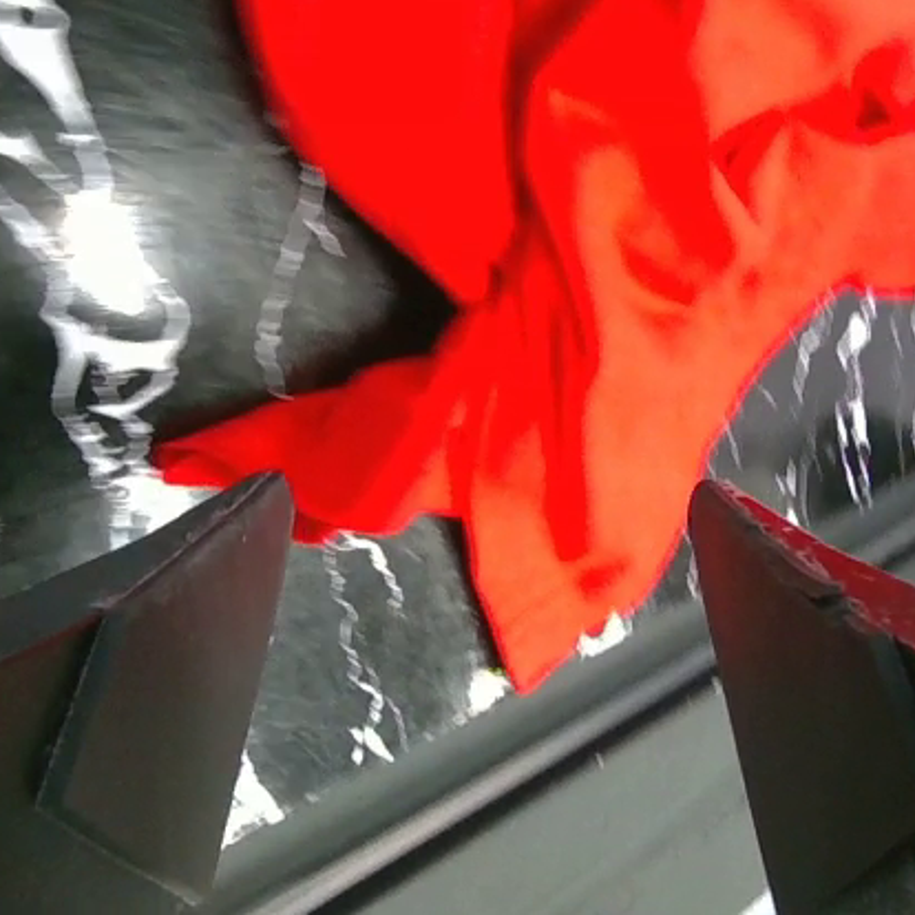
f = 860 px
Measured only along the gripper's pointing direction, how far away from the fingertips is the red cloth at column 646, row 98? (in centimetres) 8.6 centimetres or so.
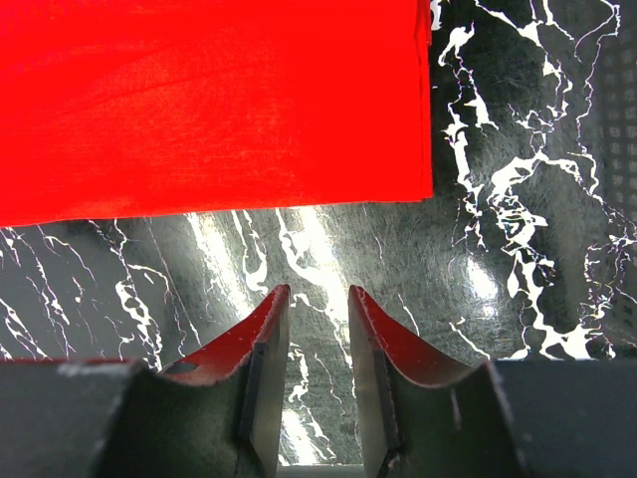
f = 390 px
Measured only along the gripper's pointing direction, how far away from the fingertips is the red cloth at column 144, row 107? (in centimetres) 16.1 centimetres or so.
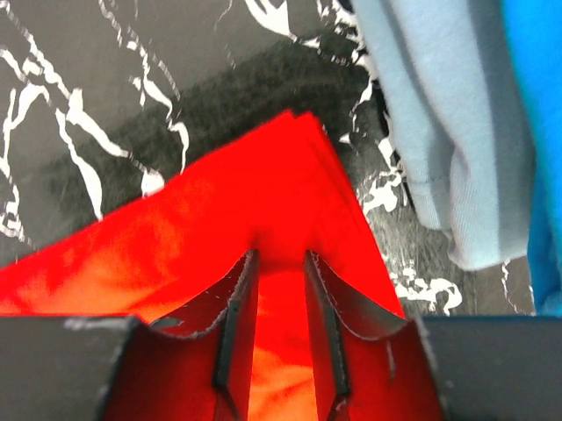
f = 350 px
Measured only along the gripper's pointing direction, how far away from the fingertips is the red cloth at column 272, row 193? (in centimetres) 1.5 centimetres or so.
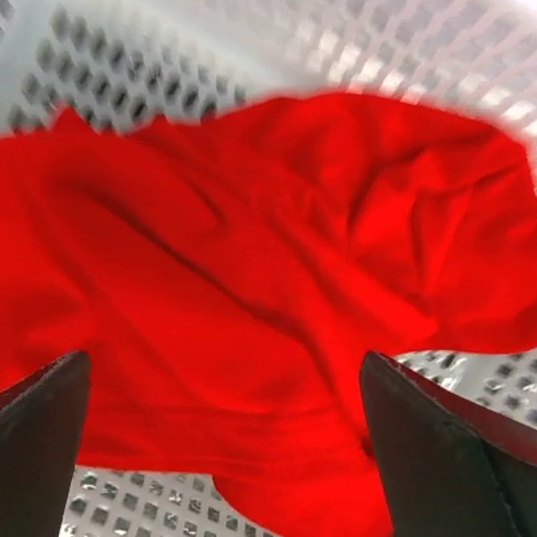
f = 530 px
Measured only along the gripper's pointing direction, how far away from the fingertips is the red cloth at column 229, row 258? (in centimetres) 8.3 centimetres or so.
